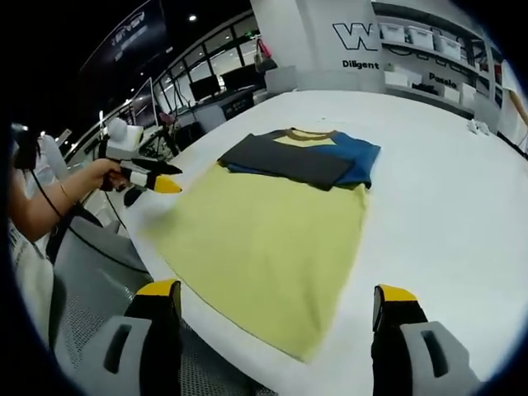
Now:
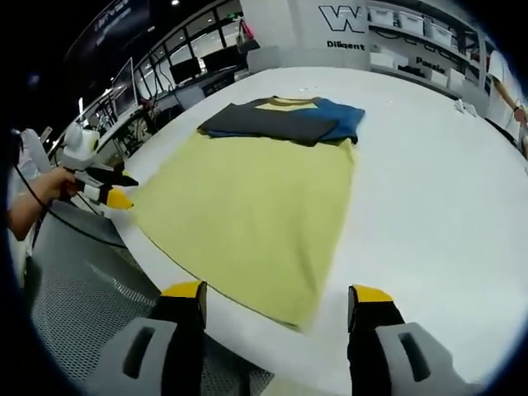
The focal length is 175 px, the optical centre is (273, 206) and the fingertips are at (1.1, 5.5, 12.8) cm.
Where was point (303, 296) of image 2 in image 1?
[308, 333]
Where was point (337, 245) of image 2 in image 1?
[344, 288]
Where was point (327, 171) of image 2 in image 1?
[339, 219]
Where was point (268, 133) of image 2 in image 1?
[286, 173]
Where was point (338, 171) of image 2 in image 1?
[350, 218]
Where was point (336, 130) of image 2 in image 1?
[351, 173]
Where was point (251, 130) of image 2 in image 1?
[269, 168]
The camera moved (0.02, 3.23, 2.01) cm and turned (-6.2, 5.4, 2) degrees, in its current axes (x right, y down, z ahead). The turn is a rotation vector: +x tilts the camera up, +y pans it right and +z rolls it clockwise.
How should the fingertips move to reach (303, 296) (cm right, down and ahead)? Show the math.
In image 1: (308, 333)
Lens distortion: too large to triangulate
Depth: about 12.5 cm
Right of the camera: about 2.4 cm
Down from the camera: about 7.2 cm
From the fingertips = (right, down, depth) - fingertips = (2.4, 7.2, 12.5) - (1.1, 5.5, 12.8) = (1.3, 1.7, -0.3) cm
Between the fingers? maybe
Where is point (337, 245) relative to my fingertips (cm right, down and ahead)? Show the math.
In image 1: (344, 288)
Lens distortion: too large to triangulate
Depth: about 14.6 cm
Right of the camera: about 5.7 cm
Down from the camera: about 3.5 cm
From the fingertips = (right, down, depth) - fingertips = (5.7, 3.5, 14.6) - (1.1, 5.5, 12.8) = (4.6, -2.0, 1.8) cm
Between the fingers? no
